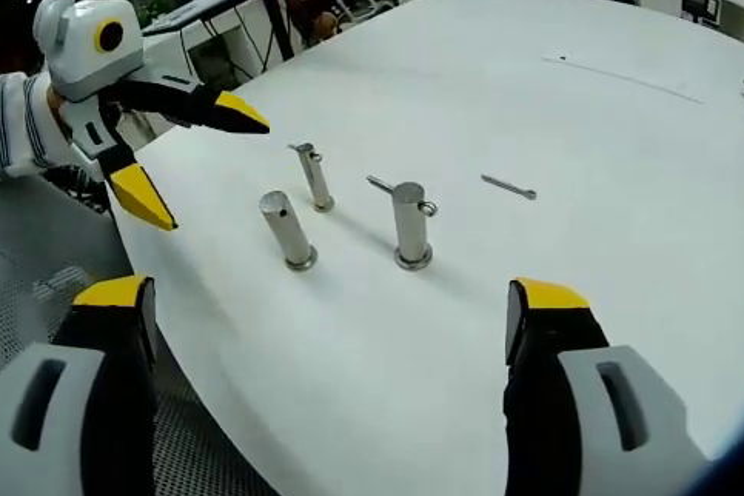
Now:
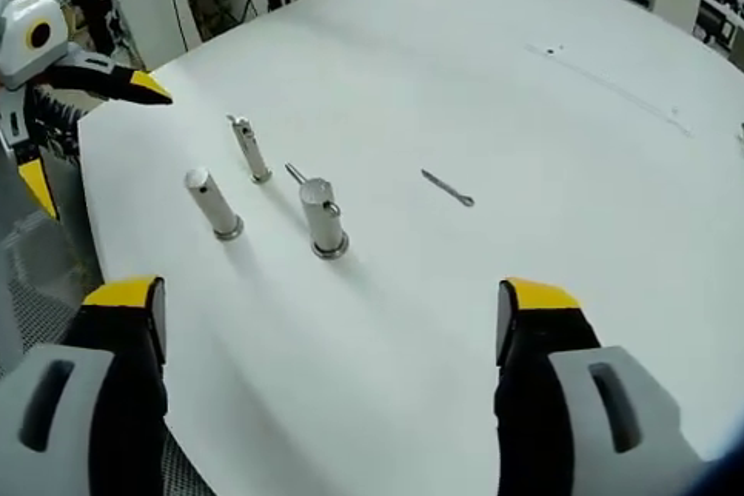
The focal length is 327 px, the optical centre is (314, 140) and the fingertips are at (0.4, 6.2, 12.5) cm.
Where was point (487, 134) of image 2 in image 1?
[529, 136]
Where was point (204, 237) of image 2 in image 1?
[278, 269]
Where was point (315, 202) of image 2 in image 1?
[409, 204]
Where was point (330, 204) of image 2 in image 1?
[424, 204]
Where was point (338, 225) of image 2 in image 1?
[424, 233]
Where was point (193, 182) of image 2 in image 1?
[271, 206]
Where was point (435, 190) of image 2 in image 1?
[499, 191]
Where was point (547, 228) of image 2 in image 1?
[604, 208]
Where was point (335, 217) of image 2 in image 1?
[427, 219]
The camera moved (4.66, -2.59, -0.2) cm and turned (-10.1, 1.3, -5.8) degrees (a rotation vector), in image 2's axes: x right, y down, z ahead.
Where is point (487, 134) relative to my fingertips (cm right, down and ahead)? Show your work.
Same point in image 1: (529, 136)
Lens distortion: too large to triangulate
Depth: about 28.1 cm
Right of the camera: about 16.4 cm
Down from the camera: about -0.5 cm
From the fingertips = (right, down, depth) - fingertips = (16.4, -0.5, 28.1) - (0.4, 6.2, 12.5) = (16.0, -6.7, 15.6) cm
Between the fingers? no
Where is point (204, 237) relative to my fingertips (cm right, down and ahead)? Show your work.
Same point in image 1: (278, 269)
Lens distortion: too large to triangulate
Depth: about 24.9 cm
Right of the camera: about -9.1 cm
Down from the camera: about 8.0 cm
From the fingertips = (right, down, depth) - fingertips = (-9.1, 8.0, 24.9) - (0.4, 6.2, 12.5) = (-9.5, 1.8, 12.4) cm
Between the fingers? no
